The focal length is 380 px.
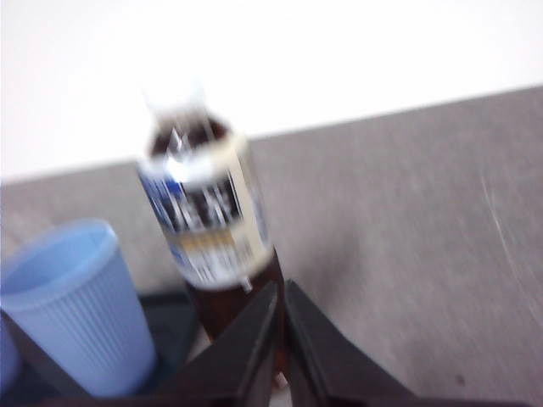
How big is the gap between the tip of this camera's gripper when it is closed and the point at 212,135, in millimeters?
101

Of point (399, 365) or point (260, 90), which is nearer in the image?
point (399, 365)

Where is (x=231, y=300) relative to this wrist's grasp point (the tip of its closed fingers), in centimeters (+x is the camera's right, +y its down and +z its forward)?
(-2.7, 2.4, 8.6)

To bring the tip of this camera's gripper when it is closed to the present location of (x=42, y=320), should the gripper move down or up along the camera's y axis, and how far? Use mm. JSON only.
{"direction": "down", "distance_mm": 43}

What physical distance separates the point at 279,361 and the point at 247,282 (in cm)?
7.0

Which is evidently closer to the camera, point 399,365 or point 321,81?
point 399,365

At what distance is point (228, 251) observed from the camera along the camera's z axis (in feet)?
0.64

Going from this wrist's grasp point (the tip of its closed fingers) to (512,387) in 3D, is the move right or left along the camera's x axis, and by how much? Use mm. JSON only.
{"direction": "right", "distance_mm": 141}

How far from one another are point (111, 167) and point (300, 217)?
1.524 feet

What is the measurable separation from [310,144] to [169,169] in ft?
1.57

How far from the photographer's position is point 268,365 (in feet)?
0.33

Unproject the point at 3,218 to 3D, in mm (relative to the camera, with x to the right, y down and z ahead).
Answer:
(-451, 26, 630)

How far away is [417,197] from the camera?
43.5 centimetres

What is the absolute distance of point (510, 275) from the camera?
30.7cm

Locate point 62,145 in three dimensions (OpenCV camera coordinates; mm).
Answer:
(-425, -112, 757)

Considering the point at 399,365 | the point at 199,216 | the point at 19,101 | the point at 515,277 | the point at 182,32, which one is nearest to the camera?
the point at 199,216

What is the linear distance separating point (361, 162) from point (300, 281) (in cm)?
24.9

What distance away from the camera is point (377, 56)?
2.097 ft

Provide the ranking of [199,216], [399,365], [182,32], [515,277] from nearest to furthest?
[199,216] < [399,365] < [515,277] < [182,32]

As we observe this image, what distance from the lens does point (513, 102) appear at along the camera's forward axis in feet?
2.01

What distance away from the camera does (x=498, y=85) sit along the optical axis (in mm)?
653

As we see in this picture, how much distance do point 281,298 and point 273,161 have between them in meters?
0.39

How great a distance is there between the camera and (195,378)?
0.234ft

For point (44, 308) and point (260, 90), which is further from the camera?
point (260, 90)

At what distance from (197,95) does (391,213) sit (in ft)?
0.94

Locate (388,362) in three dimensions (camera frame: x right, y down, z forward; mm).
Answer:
(76, 111, 265)

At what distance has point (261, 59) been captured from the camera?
652 mm
